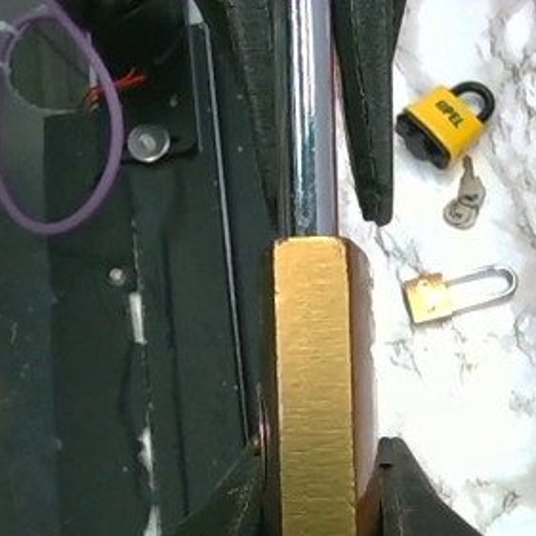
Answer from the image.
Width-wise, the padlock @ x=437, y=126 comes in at 0.046 meters.
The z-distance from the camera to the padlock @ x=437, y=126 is 0.499 meters.
